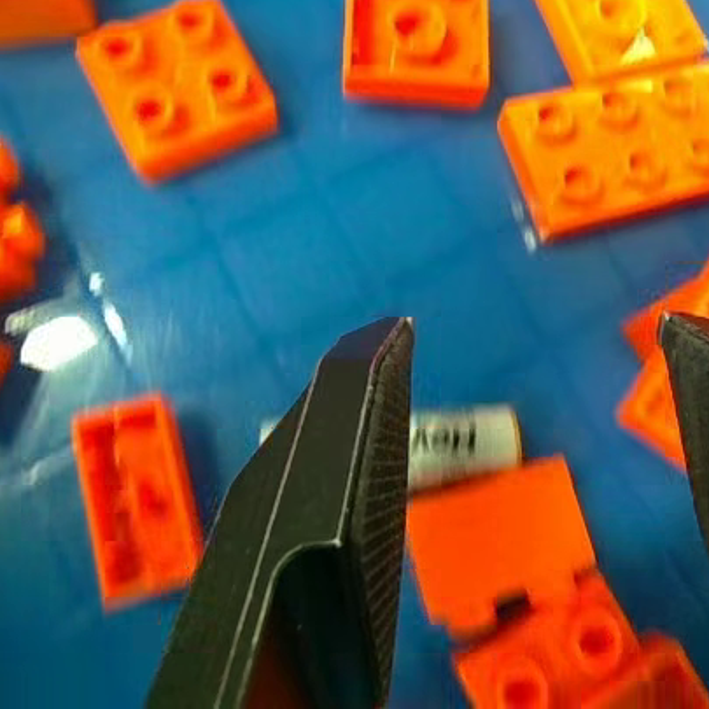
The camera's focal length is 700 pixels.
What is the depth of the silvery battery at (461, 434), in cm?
12.5
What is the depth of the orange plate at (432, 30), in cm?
15.9
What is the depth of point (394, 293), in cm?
14.6
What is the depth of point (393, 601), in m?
0.075
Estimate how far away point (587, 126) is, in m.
0.150
